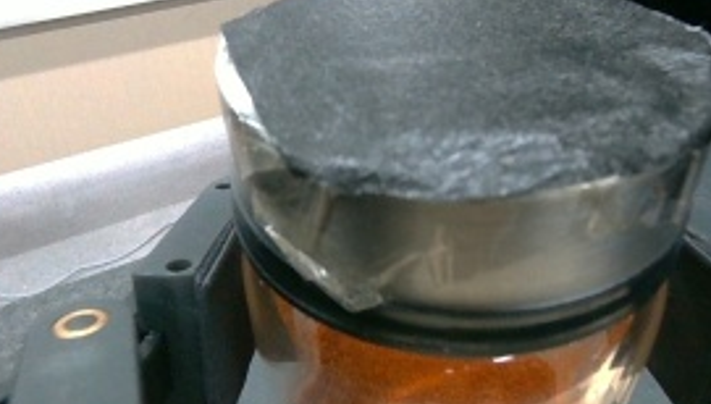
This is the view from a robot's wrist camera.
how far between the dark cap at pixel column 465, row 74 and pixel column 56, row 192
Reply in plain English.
About 2.07 meters apart.
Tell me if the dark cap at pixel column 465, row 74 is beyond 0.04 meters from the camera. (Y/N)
Y
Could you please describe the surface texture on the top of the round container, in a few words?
Dark, rough and mottled
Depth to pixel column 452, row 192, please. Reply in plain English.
I'd estimate 0.05 meters.
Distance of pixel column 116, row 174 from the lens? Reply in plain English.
I'd estimate 1.96 meters.
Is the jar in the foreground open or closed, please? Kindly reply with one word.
Closed
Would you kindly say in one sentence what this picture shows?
A clear jar with orange contents and a metallic lid with a dark, rough top stands close to the camera, with dark gripper parts on either side.
